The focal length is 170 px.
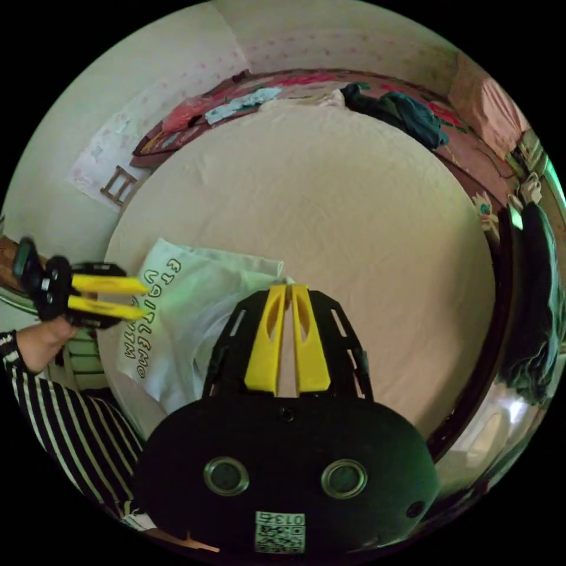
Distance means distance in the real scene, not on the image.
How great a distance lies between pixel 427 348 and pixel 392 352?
5.3 cm

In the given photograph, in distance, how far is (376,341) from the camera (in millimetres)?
179

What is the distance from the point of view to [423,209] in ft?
0.64

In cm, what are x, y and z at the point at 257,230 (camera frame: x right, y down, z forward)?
(-4.4, -9.0, 24.9)

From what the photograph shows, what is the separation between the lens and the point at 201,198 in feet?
1.00

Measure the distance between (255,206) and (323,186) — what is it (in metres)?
0.12

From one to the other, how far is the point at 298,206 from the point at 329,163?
11.9cm

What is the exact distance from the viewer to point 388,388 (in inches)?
6.37

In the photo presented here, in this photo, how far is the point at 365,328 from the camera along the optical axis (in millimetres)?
185

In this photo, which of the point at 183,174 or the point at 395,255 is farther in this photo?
the point at 183,174

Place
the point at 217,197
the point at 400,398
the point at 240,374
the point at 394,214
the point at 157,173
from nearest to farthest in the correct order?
the point at 240,374 → the point at 400,398 → the point at 394,214 → the point at 217,197 → the point at 157,173

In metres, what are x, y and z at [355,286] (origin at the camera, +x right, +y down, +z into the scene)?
(0.089, -0.001, 0.199)

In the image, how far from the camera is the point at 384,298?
18.7cm

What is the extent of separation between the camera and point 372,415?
42 millimetres

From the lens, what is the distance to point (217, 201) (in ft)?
0.95

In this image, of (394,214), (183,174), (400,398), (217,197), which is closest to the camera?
(400,398)

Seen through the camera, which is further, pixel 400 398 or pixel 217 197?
pixel 217 197

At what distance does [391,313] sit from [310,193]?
21.7 centimetres

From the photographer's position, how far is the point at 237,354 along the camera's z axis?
70 millimetres

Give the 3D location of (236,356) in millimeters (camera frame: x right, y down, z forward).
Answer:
(-22, 31, 69)

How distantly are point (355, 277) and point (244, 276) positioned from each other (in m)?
0.15

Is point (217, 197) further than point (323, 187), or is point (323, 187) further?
point (217, 197)

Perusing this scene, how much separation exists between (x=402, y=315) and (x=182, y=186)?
0.55 metres
